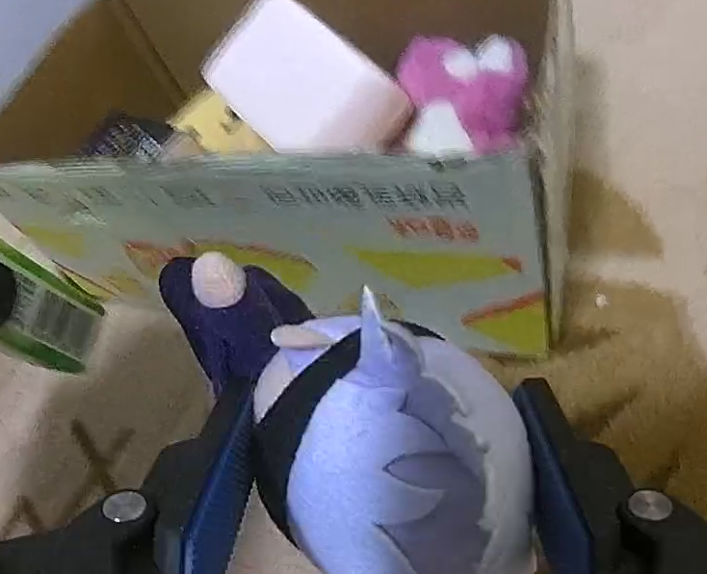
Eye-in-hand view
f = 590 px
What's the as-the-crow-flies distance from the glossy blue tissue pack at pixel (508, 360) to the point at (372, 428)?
The camera can't see the glossy blue tissue pack from here.
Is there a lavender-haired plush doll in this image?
Yes.
